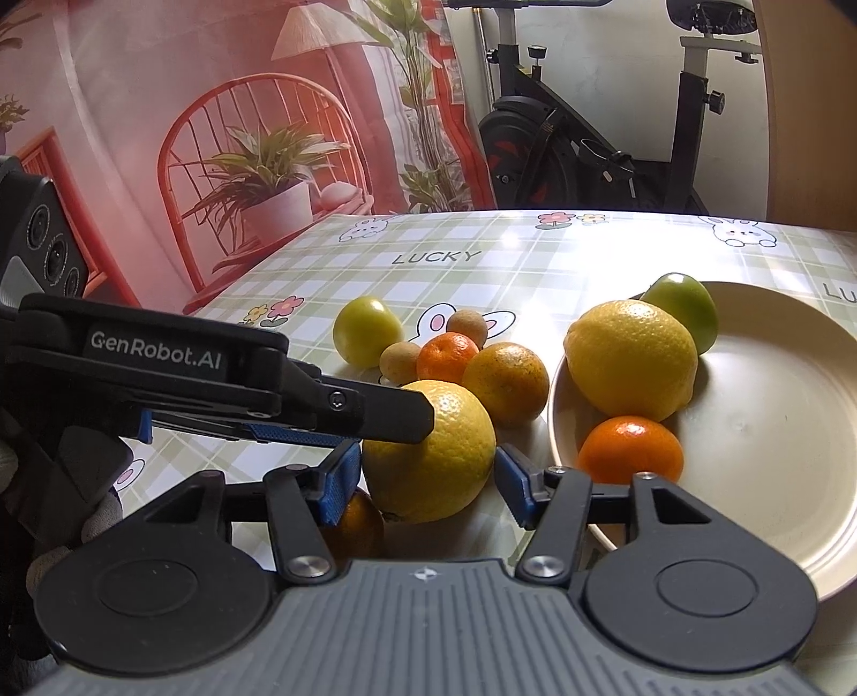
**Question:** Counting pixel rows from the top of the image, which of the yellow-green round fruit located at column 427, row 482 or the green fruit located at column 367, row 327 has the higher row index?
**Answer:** the yellow-green round fruit

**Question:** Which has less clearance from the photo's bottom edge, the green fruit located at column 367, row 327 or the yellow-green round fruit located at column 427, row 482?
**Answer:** the yellow-green round fruit

